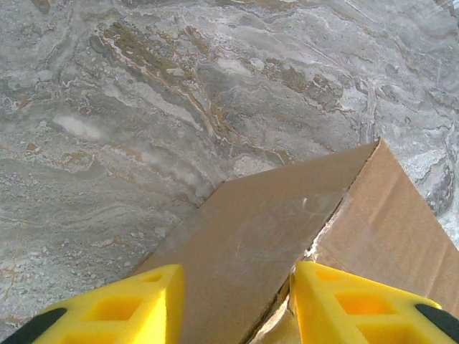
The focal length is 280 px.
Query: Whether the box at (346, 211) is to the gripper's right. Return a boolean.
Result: True
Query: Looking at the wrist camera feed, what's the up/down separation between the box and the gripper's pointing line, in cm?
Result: Up by 1.4 cm
